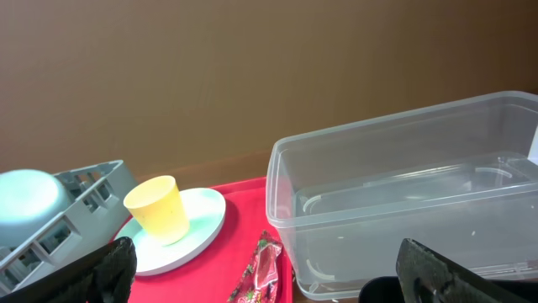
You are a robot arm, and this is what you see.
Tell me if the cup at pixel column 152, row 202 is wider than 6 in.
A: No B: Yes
A
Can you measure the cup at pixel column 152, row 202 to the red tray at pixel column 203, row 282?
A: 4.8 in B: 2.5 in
A
